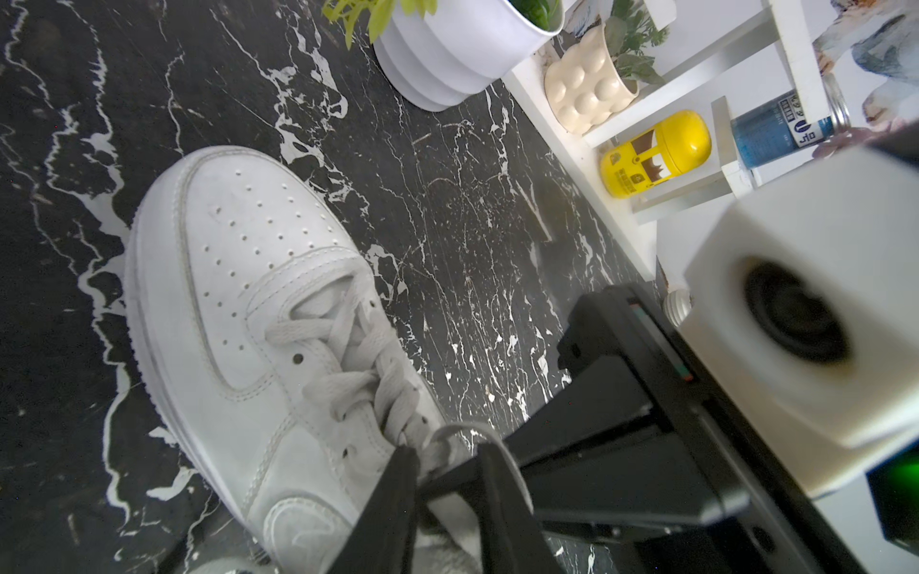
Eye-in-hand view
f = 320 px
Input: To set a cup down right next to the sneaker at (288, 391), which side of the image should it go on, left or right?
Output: Left.
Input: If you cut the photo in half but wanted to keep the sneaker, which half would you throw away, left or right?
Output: Right.
